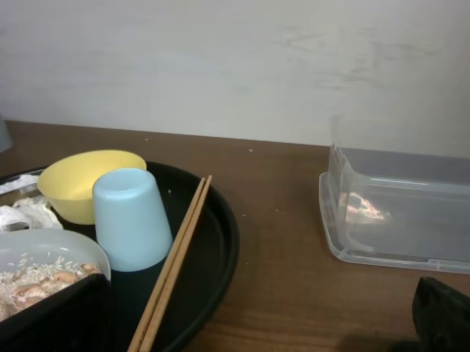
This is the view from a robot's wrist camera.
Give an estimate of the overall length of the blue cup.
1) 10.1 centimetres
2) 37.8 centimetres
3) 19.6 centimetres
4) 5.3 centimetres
1
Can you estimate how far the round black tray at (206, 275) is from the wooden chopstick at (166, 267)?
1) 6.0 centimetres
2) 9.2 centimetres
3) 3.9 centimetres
3
